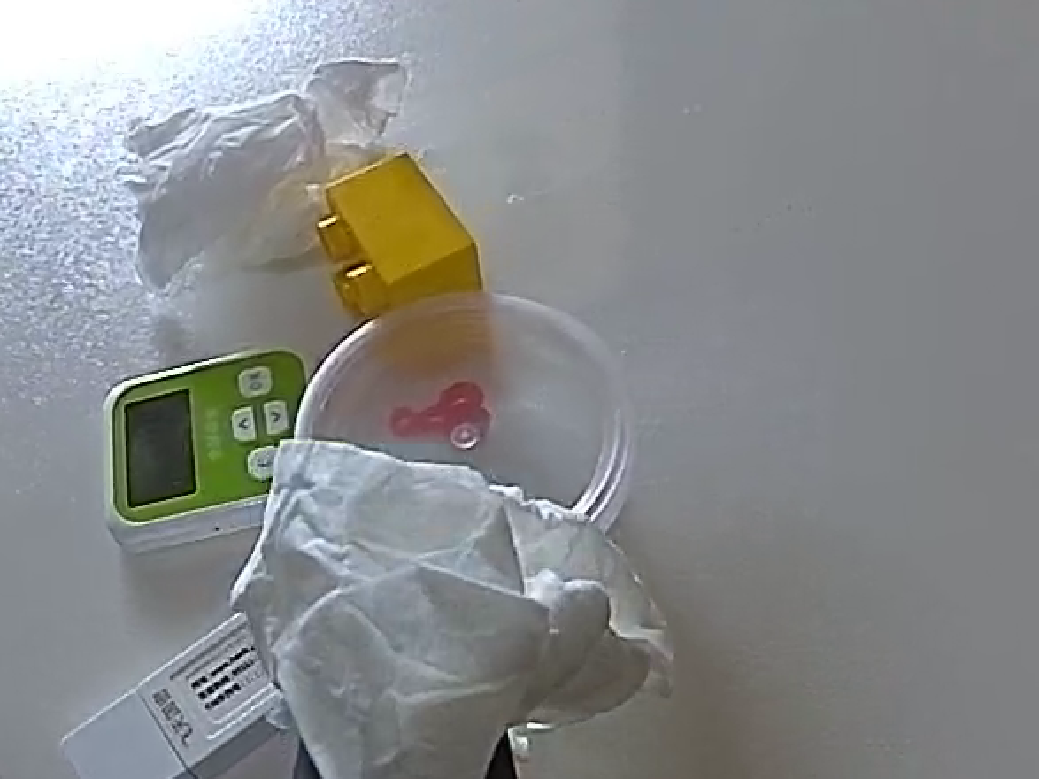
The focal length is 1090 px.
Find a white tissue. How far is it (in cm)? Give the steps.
Location: (230, 179)
Edges: (138, 210), (380, 139)
Size in the image = √((380 − 138)² + (210 − 139)²) = 252 px
Real size ≈ 5.5 cm
Depth = focal length × real size / size in the image = 1090 × 5.5 / 252 = 23.8 cm
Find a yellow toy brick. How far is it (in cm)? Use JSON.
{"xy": [397, 243], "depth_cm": 20.4}
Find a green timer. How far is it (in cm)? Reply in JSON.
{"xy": [192, 434], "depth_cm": 21.9}
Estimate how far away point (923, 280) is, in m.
0.22
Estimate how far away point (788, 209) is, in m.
0.23
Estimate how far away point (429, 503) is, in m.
0.11
